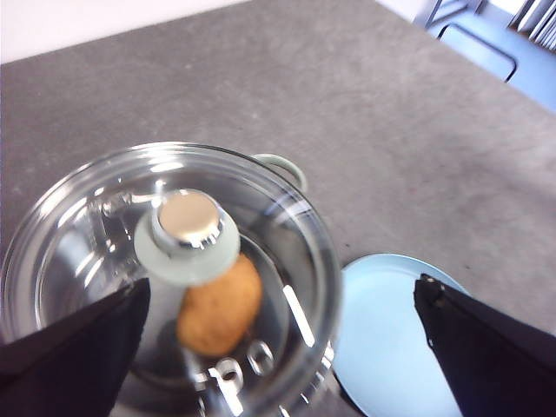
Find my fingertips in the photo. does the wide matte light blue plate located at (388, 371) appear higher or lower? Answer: lower
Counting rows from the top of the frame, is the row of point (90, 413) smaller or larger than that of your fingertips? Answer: larger
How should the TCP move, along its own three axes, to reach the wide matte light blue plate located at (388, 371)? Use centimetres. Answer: 11.0 cm right, 23.5 cm down, 21.6 cm forward
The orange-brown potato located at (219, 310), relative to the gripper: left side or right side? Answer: left
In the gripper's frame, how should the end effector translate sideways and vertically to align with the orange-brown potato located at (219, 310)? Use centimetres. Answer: 5.2 cm left, 11.5 cm down
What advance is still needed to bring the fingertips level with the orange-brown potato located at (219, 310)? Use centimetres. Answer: roughly 15.2 cm
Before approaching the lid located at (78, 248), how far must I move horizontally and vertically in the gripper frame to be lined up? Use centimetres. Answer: 16.8 cm left, 7.2 cm down
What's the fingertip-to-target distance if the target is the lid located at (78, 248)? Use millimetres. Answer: roughly 255 mm
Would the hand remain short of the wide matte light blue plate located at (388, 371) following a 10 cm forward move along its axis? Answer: yes
